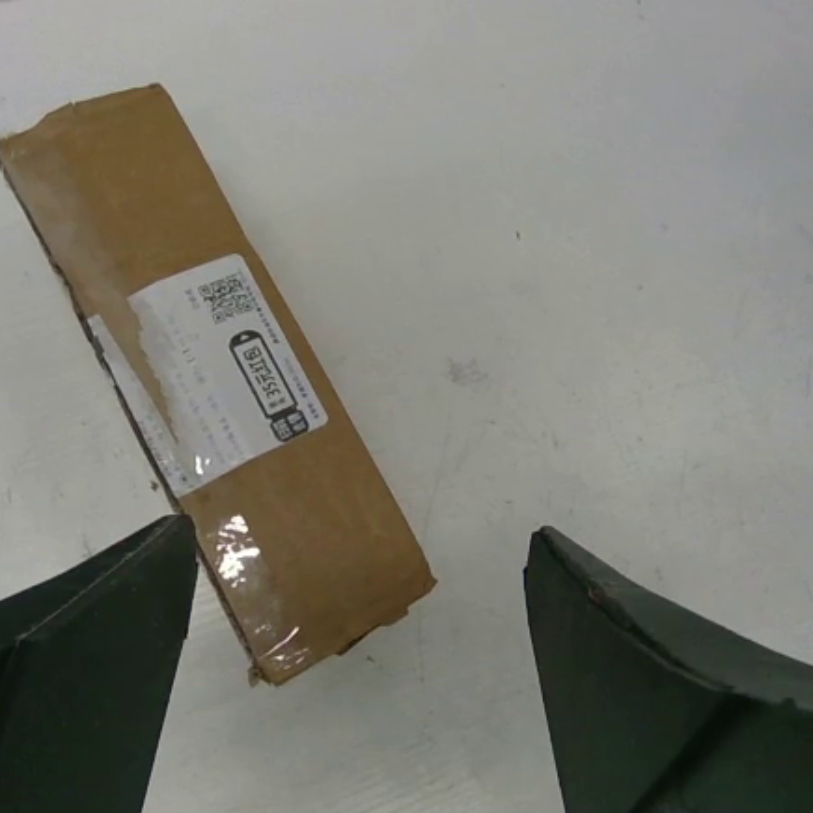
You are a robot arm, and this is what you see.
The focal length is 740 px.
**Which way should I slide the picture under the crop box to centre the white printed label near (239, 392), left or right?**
right

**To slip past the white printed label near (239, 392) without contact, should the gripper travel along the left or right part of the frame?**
right

